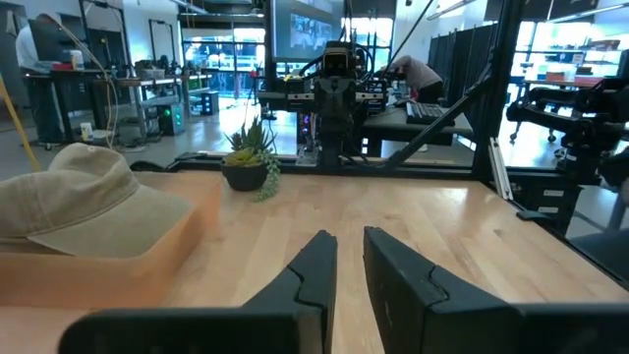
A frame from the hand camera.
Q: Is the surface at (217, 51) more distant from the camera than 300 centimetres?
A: yep
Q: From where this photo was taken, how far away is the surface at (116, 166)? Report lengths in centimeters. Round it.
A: approx. 37 centimetres
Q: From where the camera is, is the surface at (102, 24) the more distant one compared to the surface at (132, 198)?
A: yep
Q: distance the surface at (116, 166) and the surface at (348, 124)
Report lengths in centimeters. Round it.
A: approx. 49 centimetres
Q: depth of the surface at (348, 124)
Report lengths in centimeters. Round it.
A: approx. 74 centimetres
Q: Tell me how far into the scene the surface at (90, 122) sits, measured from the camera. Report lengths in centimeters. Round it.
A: approx. 426 centimetres
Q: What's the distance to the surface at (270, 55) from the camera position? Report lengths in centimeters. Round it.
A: approx. 116 centimetres
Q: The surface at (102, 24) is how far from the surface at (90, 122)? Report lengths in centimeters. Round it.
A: approx. 131 centimetres
